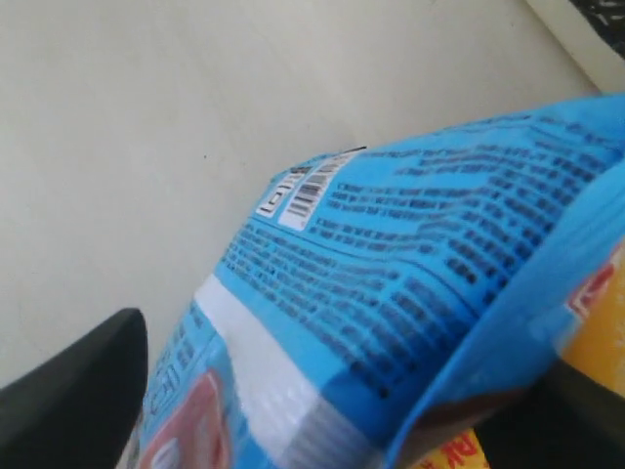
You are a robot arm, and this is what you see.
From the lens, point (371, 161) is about 12 centimetres away.
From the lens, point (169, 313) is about 20 centimetres away.
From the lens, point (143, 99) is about 22 centimetres away.
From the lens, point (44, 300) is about 21 centimetres away.
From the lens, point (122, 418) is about 10 centimetres away.
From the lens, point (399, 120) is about 21 centimetres away.
